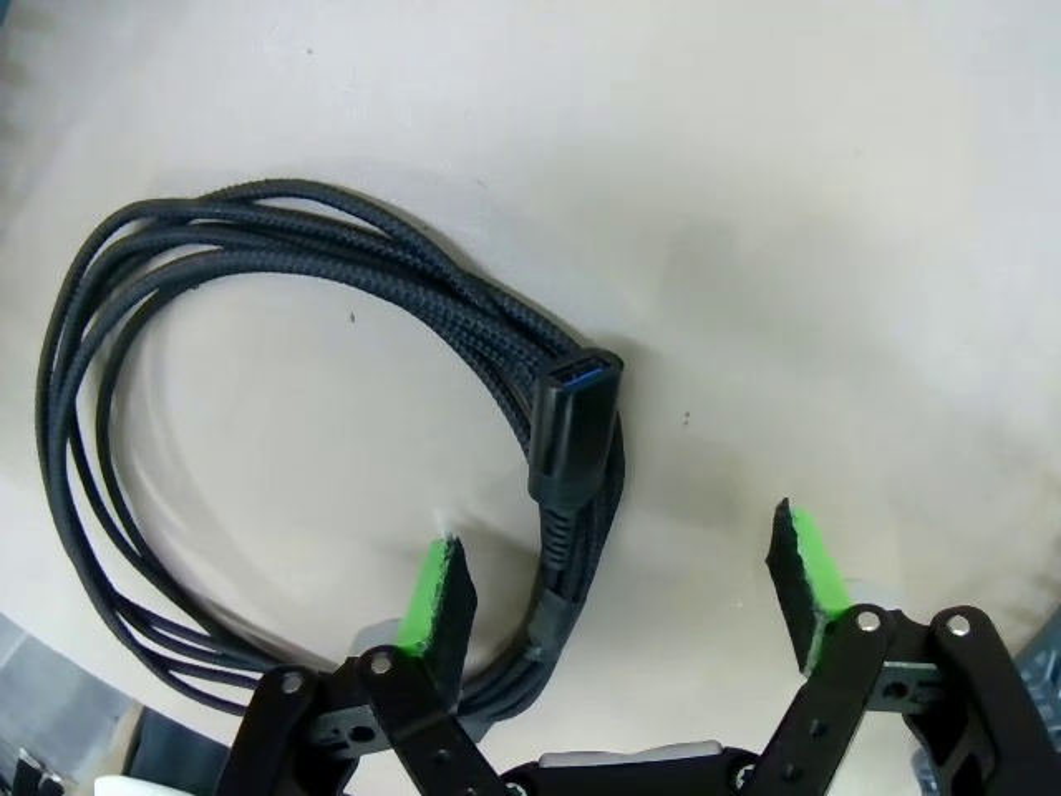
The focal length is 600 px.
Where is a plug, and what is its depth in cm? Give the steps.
Location: (574, 433)
Edges: (564, 518), (581, 348)
Apparent span = sqrt((581 - 564)^2 + (518 - 348)^2) = 171 px
Actual span ≈ 3.7 cm
Depth = focal length * actual span / apparent span = 600 * 3.7 / 171 = 13.0 cm
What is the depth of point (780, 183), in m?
0.119
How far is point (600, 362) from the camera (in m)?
0.118
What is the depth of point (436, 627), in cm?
11.9
